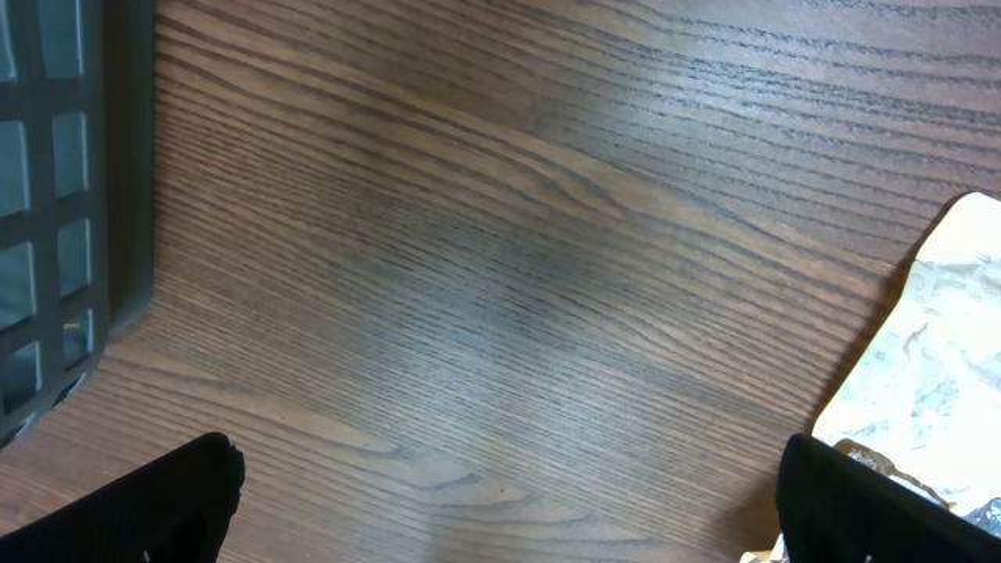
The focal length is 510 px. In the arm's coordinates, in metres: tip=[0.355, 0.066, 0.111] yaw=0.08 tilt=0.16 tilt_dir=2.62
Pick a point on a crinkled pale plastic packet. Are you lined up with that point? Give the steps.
Crinkled pale plastic packet: pixel (939, 360)
Going straight down, the gripper lands at: (538, 266)
Error right in the image ≈ 0.149 m
Error up in the image ≈ -0.025 m
Image right, in the arm's axes = (cos(yaw), sin(yaw)) = (cos(0.08), sin(0.08)) = (0.997, 0.080)
Image up, in the arm's axes = (-sin(yaw), cos(yaw)) = (-0.080, 0.997)
Move = error right × image right + error up × image up = 0.149 × (0.997, 0.080) + (-0.025) × (-0.080, 0.997) = (0.151, -0.013) m
New position = tip + move = (0.355, 0.066) + (0.151, -0.013) = (0.506, 0.053) m
Length of the move = √(0.151² + (-0.013)²) = 0.152 m
Lined up (within 0.02 m)? 0.152 ≥ 0.02, so no
